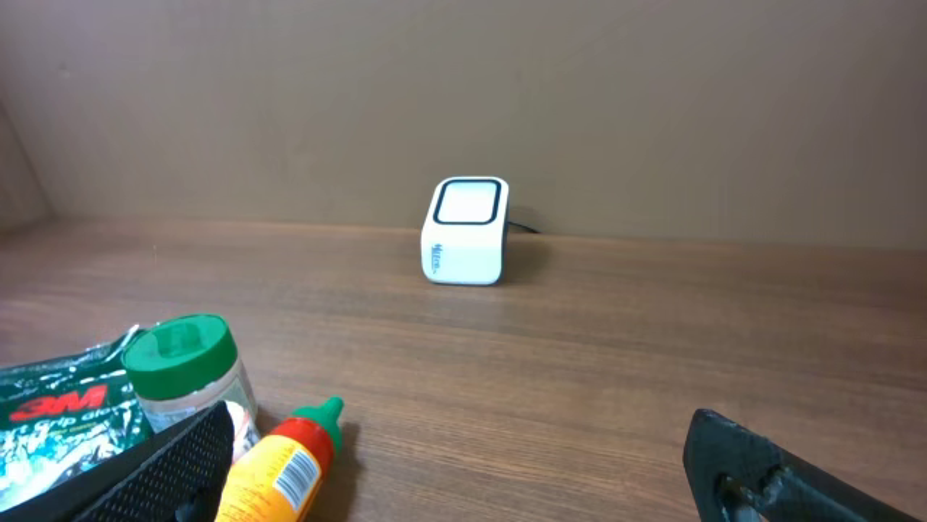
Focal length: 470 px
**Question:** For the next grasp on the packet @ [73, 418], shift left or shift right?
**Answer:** Left for the packet @ [73, 418].

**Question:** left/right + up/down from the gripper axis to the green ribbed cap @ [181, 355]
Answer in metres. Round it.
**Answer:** The in-plane displacement from the gripper axis to the green ribbed cap @ [181, 355] amounts to 0.18 m left and 0.11 m down.

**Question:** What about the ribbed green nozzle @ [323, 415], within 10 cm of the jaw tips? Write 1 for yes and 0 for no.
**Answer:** 0

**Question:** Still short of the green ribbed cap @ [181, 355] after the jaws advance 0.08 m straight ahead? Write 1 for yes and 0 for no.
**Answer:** 1

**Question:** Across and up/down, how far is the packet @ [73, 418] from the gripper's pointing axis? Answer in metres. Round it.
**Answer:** The sideways and vertical offset from the gripper's axis to the packet @ [73, 418] is 0.29 m left and 0.18 m down.

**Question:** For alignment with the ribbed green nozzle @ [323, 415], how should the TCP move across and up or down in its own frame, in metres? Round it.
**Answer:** Move the gripper 0.09 m left and 0.15 m down.

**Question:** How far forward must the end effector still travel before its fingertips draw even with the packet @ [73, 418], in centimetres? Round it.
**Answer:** 19 cm ahead.

